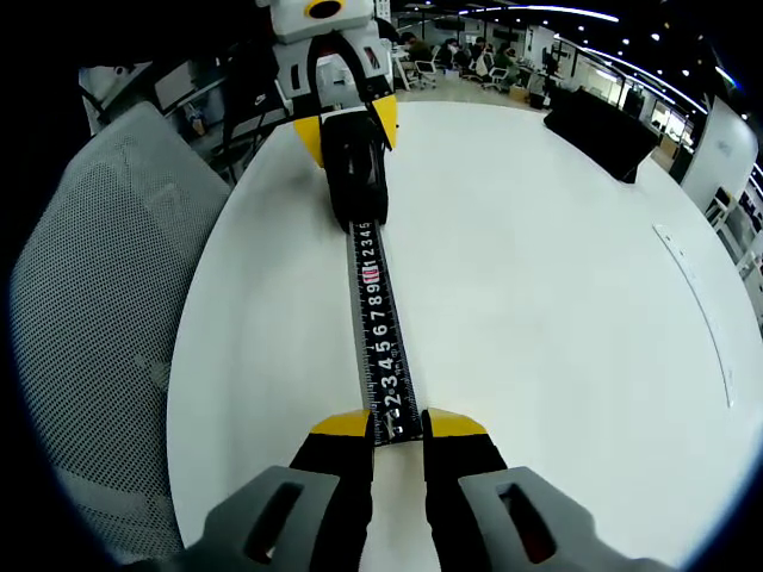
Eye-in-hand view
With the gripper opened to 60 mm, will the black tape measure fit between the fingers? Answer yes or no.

Yes

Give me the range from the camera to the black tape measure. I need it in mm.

117 mm

